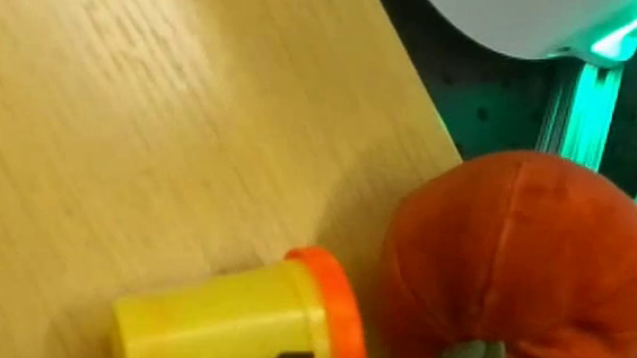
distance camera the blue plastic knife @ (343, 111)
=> I can't tell, because I don't see any blue plastic knife.
